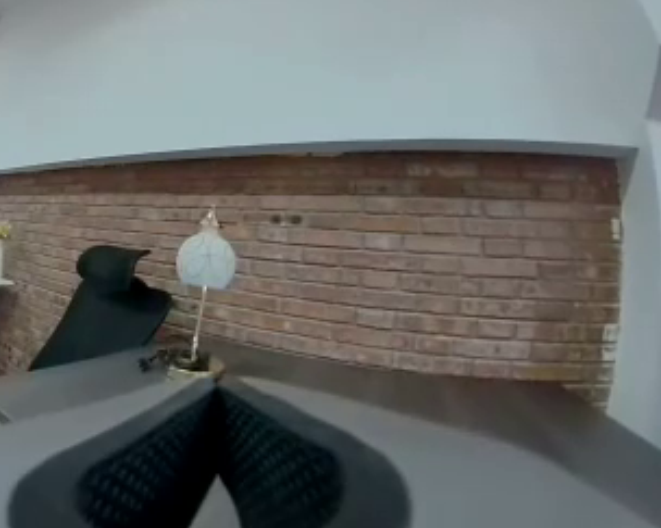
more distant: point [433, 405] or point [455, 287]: point [455, 287]
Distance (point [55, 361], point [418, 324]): 1.179 m
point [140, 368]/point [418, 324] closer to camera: point [140, 368]
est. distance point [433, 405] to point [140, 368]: 0.669 m
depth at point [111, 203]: 1.211 m
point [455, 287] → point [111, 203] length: 1.382 m
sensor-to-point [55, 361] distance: 0.835 m
